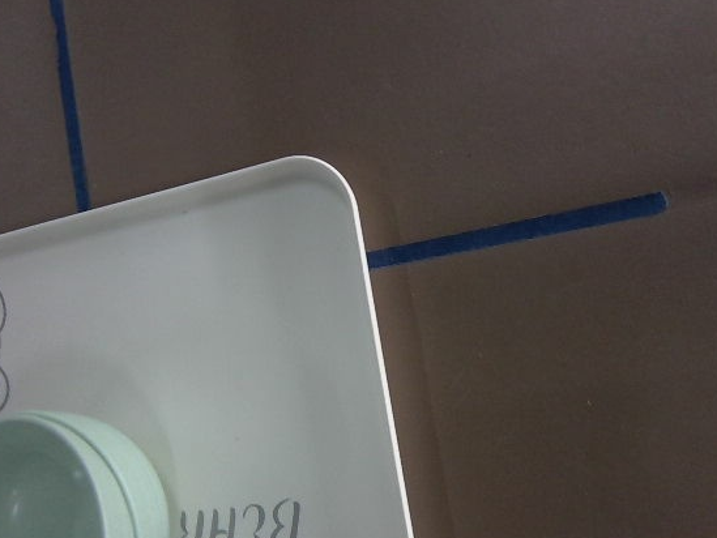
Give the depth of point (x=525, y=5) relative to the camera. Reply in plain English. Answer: Close to 30.4 centimeters.
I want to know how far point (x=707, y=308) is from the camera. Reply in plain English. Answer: Its depth is about 27.1 centimeters.
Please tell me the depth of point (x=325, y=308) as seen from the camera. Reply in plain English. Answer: Roughly 32.8 centimeters.
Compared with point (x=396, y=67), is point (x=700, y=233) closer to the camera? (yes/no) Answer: yes
